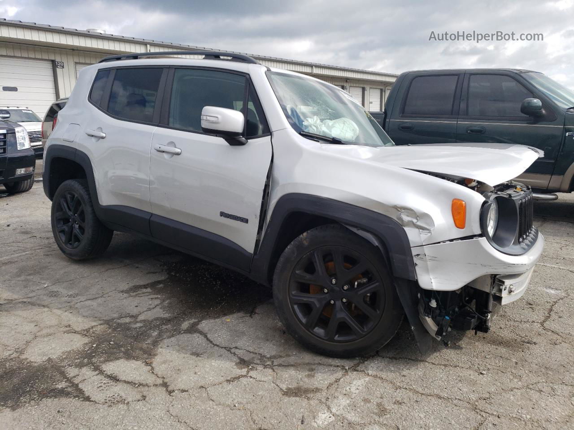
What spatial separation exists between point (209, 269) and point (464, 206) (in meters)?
2.66

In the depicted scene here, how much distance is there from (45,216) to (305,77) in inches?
193

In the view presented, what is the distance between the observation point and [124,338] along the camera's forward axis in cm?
309

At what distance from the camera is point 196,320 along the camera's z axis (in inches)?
133

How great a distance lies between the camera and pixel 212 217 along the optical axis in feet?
10.8

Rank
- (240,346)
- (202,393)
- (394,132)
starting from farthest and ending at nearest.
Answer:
(394,132)
(240,346)
(202,393)

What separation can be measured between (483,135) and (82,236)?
16.6 ft

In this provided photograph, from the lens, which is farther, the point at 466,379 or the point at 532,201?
the point at 532,201

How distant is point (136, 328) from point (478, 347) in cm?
224

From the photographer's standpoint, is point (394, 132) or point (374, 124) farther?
point (394, 132)

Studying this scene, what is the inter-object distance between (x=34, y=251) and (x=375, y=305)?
13.1ft

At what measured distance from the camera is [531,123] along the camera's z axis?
6.07m

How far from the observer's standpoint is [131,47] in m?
16.8

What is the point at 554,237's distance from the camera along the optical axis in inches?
222

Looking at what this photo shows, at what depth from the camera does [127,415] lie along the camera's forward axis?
2305 millimetres

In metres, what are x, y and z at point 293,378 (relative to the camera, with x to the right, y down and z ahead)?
(0.03, 0.91, 2.62)

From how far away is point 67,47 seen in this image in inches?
620

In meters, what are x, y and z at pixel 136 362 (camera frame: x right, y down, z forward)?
(-0.89, 0.87, 2.78)

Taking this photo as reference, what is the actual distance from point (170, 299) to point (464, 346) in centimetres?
218

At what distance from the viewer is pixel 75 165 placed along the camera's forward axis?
183 inches

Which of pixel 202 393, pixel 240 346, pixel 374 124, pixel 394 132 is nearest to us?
pixel 202 393

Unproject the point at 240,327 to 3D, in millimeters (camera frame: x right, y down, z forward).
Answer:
(-319, 775, 3254)

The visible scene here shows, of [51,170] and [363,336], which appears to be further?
[51,170]
